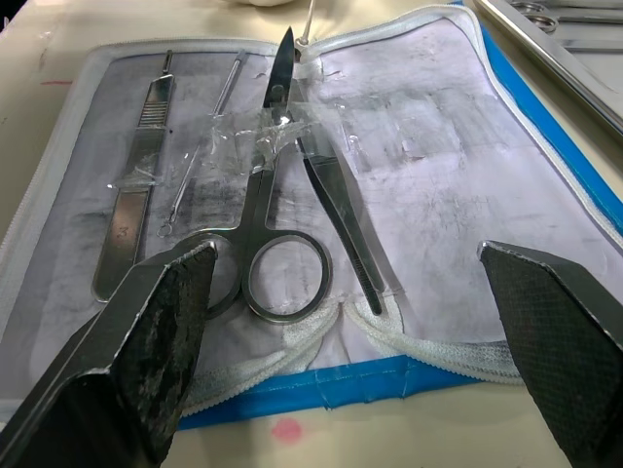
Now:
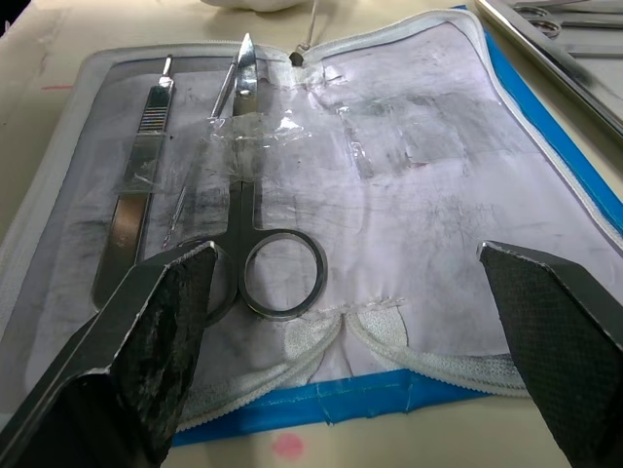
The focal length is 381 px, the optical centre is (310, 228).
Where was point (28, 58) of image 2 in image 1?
[28, 53]
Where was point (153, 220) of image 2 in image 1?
[153, 212]
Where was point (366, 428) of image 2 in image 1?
[363, 413]
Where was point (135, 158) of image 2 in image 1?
[136, 152]
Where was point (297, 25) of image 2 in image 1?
[294, 20]
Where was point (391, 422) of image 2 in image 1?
[388, 407]
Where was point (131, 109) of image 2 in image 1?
[131, 104]
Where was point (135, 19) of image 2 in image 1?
[134, 14]
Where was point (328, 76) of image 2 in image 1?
[326, 71]
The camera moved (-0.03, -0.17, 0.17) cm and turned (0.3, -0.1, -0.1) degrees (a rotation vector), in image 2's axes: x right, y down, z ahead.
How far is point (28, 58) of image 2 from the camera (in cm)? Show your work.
Match in image 1: (28, 53)
Lens distortion: small
Corrected for the turn = (28, 53) rotated by (-0.3, 0.1, 0.1) degrees = (30, 55)
Disparity in y = 55 - 58 = -3 px, too small to triangulate
Estimated depth ≈ 18.1 cm
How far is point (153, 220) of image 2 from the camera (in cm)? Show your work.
Match in image 1: (153, 212)
Lens distortion: small
Corrected for the turn = (153, 212) rotated by (-0.3, 0.1, 0.1) degrees = (154, 214)
Disparity in y = 214 - 220 = -6 px, too small to triangulate
Estimated depth ≈ 10.7 cm
